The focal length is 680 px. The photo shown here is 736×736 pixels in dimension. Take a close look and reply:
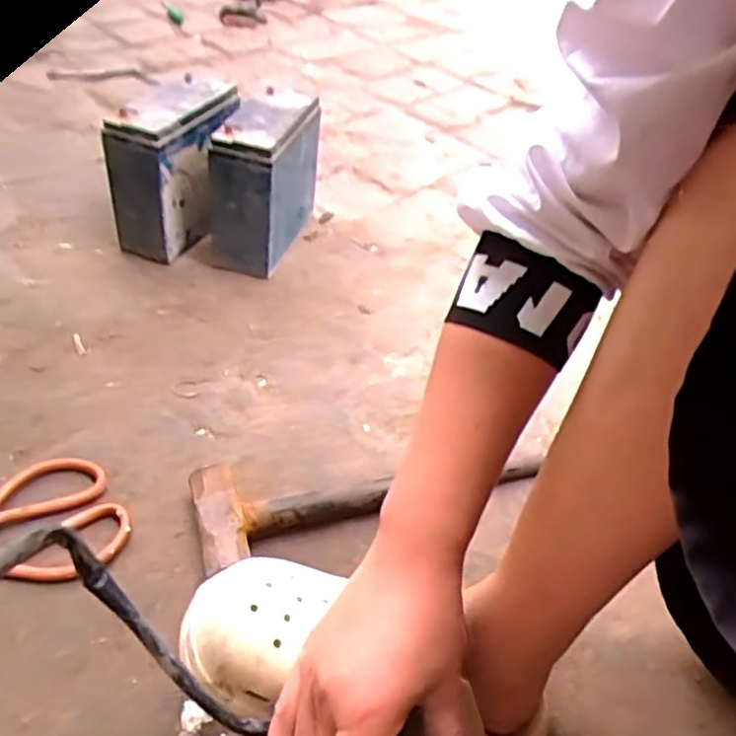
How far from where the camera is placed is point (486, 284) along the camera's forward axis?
0.362 metres

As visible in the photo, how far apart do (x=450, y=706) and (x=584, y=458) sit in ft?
0.482

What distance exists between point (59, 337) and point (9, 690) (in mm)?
384

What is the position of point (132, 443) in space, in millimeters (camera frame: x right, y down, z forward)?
(-216, 69, 628)

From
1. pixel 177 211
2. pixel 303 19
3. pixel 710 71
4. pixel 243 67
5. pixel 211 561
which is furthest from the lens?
pixel 303 19

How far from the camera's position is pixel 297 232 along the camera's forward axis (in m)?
0.955

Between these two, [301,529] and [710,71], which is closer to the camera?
[710,71]

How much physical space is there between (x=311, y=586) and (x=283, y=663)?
0.187 ft

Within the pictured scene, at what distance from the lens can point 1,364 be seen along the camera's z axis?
0.692 metres

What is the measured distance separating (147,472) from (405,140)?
0.785m

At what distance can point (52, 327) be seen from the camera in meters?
0.751

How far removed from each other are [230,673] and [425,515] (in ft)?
0.458

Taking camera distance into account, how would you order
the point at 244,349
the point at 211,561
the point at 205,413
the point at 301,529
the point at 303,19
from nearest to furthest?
the point at 211,561 → the point at 301,529 → the point at 205,413 → the point at 244,349 → the point at 303,19

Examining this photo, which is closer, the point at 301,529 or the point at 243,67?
the point at 301,529

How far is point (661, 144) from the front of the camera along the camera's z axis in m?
0.268

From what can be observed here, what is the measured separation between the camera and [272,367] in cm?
71.4

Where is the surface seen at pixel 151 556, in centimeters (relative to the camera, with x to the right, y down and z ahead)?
(-17.2, 15.0, 54.4)

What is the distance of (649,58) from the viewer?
0.829ft

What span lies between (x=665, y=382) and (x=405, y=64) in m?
1.291

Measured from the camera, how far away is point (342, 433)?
25.77 inches

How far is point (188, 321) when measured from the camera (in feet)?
2.507

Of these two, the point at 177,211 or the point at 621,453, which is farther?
the point at 177,211

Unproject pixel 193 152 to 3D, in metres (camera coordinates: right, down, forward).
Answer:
(-0.206, -0.255, 0.810)
